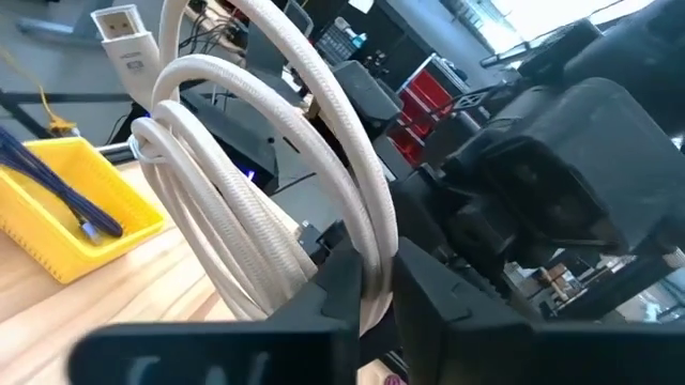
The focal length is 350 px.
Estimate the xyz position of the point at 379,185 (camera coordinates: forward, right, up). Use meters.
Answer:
(0.091, 0.009, 0.003)

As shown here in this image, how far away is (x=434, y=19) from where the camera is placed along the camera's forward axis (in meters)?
3.599

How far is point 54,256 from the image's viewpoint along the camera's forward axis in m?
0.333

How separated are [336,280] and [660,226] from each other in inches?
4.47

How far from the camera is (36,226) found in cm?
32.6

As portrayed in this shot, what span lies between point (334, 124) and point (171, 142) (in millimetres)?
56

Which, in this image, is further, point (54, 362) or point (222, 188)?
point (54, 362)

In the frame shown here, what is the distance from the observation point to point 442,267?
0.269ft

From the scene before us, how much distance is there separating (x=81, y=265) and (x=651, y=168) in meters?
0.431

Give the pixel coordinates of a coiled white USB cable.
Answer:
[244, 199]

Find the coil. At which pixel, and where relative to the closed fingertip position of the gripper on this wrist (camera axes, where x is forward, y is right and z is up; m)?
(377,257), offset (-0.015, -0.001, 0.002)

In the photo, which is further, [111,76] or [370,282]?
[111,76]

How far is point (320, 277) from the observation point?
77 millimetres

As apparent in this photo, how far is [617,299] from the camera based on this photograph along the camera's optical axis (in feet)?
2.040

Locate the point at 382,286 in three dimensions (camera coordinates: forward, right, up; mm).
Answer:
(97, 10, -25)

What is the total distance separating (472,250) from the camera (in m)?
0.151

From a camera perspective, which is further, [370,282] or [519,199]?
[519,199]

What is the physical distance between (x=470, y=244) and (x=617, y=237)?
0.051 metres

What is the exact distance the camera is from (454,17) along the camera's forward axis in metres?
3.617
